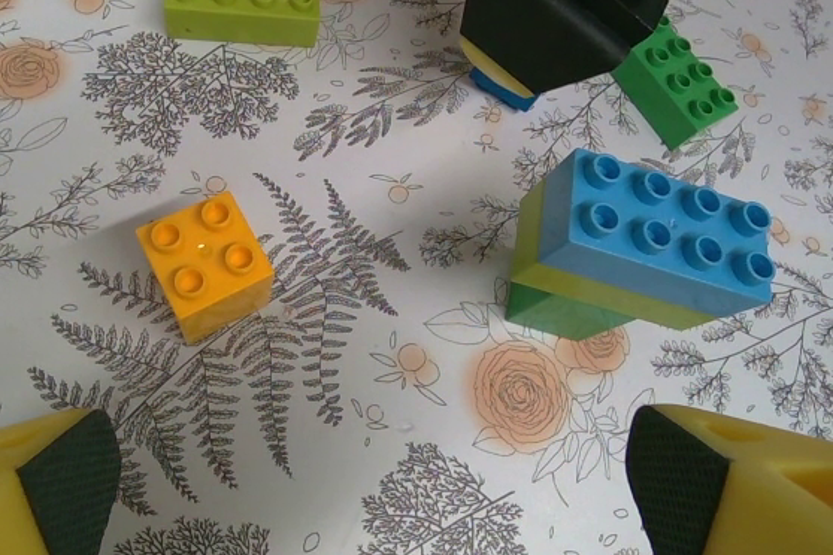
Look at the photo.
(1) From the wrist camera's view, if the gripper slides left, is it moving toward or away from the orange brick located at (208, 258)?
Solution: toward
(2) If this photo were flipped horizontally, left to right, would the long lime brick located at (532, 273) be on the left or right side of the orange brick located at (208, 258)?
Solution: left
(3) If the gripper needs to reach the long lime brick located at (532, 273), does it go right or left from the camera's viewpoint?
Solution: right
